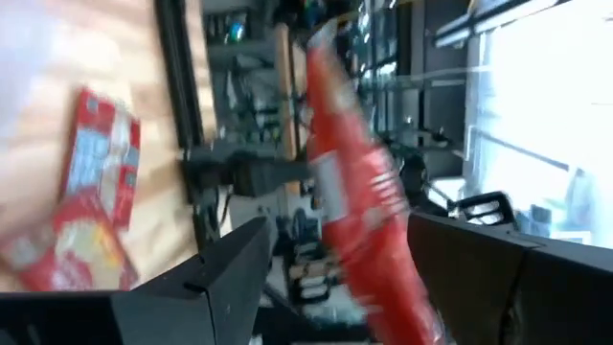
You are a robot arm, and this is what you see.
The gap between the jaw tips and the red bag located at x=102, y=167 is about 398 mm.
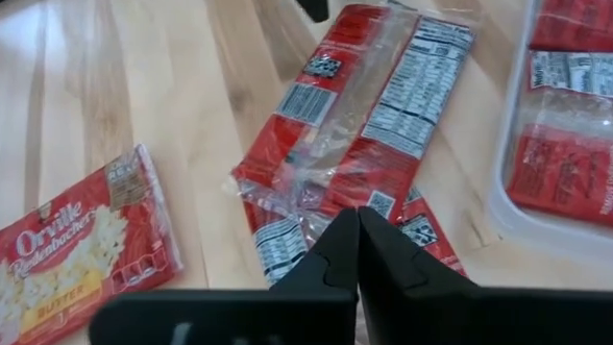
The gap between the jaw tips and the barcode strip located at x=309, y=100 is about 125 mm.
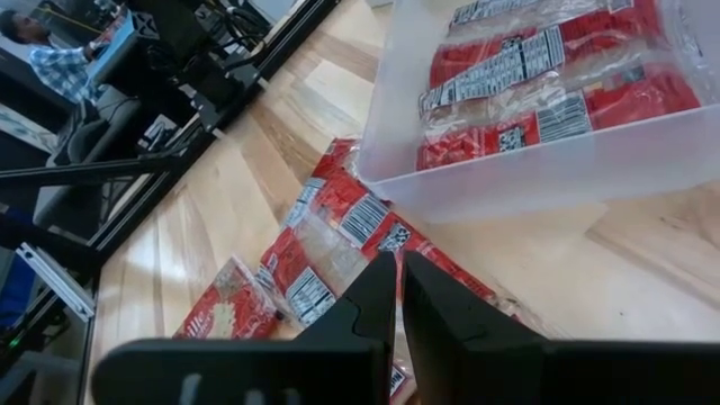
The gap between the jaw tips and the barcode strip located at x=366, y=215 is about 144 mm.
